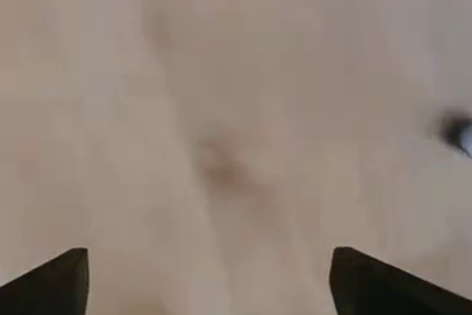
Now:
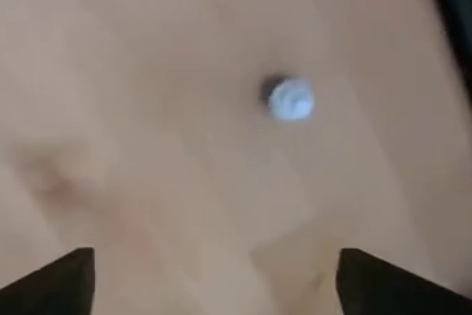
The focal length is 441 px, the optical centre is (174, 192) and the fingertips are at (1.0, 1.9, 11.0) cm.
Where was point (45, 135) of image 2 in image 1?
[231, 118]
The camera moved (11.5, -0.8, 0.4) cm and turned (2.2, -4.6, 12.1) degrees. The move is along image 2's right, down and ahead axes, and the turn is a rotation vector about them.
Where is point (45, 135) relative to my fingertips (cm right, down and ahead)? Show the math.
Match in image 1: (231, 118)
Lens distortion: small
Without the rotation = (231, 118) rotated by (-2.2, 4.6, -12.1) degrees = (252, 120)
Shift in x = 252 - 45 = 207 px
Pixels from centre = 252 - 174 = 78 px
Depth = (focal length · move right - pixels from centre · move ahead) / shift = (441 · 11.5 - 78 · 0.4) / 207 = (5071.5 - 31.2) / 207 = 5040.3 / 207 = 24.3 cm
Right of the camera = (x - centre x) · depth / focal length = (45 - 174) · 24.3 / 441 = -7.1 cm
Down from the camera = (y - centre y) · depth / focal length = (135 - 192) · 24.3 / 441 = -3.1 cm
Offset = (right, down, depth) - fingertips = (-7.1, -3.1, 24.3) - (1.0, 1.9, 11.0) = (-8.1, -5.0, 13.3) cm
Would the fingertips close on that exact spot? no
